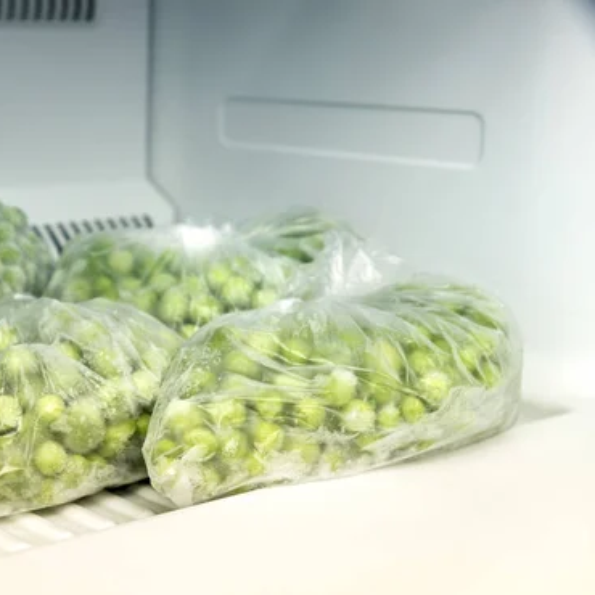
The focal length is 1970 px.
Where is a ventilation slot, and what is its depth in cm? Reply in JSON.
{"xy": [87, 227], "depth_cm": 111.9}
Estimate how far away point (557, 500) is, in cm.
83.1
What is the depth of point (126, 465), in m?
0.87
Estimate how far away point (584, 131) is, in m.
0.92
